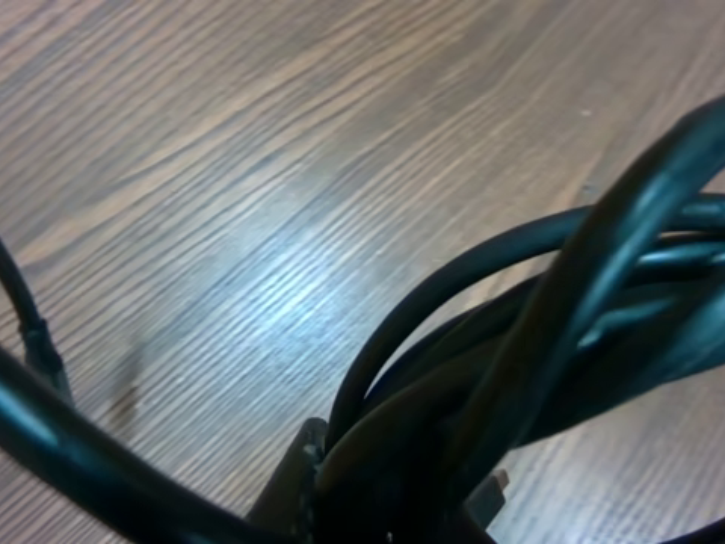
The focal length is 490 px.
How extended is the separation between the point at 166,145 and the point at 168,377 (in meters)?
0.117

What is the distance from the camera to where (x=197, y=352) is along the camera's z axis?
0.226 m

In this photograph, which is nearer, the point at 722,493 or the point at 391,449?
the point at 391,449

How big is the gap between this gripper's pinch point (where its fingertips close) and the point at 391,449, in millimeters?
36

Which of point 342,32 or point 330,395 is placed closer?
point 330,395

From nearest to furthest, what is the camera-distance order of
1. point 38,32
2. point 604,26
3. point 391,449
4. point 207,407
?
point 391,449
point 207,407
point 38,32
point 604,26

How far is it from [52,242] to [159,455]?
112 millimetres

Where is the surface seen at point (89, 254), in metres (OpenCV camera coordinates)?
(-0.129, -0.008, 0.234)

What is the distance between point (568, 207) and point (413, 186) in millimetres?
89

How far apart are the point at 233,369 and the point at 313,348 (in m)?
0.038

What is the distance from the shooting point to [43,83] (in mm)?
256

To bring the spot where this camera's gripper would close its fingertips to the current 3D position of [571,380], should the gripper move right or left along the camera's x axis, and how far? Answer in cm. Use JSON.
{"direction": "right", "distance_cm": 2.2}

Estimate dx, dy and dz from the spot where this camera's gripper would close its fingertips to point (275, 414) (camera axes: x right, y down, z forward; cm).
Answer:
(-4.0, 3.1, 12.7)

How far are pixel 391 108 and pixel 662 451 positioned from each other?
0.745 feet

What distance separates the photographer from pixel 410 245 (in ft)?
0.832

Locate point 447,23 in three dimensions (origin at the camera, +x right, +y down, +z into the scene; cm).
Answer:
(5.2, -15.2, 29.8)

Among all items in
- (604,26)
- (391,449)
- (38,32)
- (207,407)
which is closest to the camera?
(391,449)

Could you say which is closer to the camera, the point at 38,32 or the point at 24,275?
the point at 24,275

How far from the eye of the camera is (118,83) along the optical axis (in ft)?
0.856

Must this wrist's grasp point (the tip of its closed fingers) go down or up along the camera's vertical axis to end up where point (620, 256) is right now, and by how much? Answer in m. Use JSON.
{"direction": "up", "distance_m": 0.035}

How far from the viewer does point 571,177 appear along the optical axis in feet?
0.909

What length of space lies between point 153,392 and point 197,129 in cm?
13.4

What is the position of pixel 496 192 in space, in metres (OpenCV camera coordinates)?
(0.073, -0.044, 0.268)

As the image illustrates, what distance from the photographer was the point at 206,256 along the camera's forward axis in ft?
0.786

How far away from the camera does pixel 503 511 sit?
0.221 metres

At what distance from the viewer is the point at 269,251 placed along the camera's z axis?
24.4 centimetres

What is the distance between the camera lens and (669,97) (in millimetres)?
302
